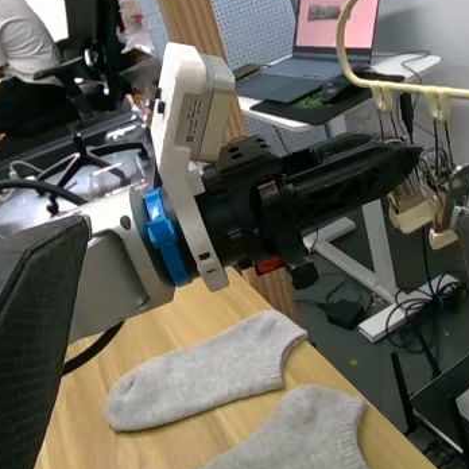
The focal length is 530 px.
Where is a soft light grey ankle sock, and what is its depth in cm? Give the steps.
Location: (235, 365)
Edges: (108, 420), (306, 335)
Span in pixels = sqrt((306 - 108)**2 + (420 - 335)**2) = 215 px
True span ~ 19.5 cm
Depth = focal length * true span / span in pixels = 530 * 19.5 / 215 = 48.1 cm
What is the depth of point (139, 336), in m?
0.57
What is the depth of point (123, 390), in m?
0.49
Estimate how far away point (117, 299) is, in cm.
24.7
